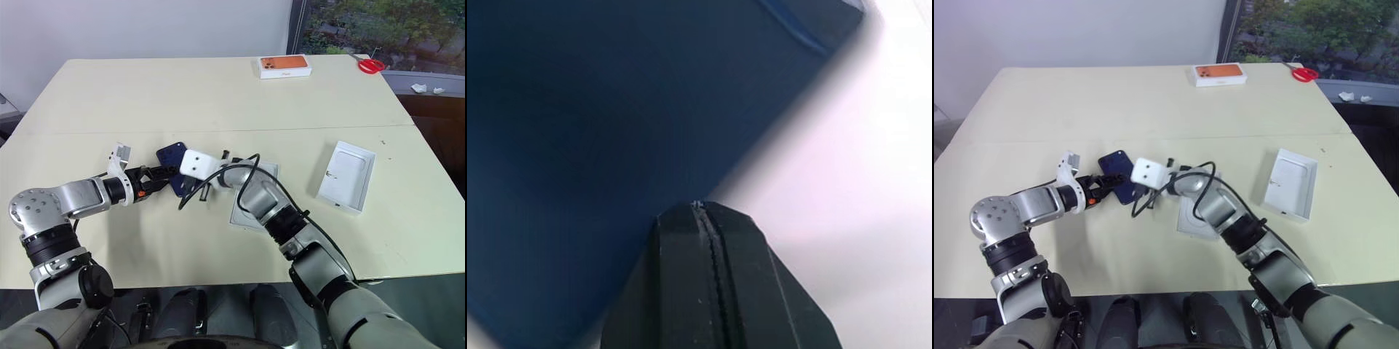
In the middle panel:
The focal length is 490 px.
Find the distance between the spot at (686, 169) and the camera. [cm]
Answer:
Around 10.3 cm.
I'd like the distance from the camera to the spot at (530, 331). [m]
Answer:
Around 0.078 m.
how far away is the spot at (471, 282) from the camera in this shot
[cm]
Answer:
Around 7.8 cm.
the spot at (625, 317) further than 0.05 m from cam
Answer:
Yes.
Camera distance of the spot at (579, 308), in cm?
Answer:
Around 8.2 cm.
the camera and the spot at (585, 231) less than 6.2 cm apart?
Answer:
No.
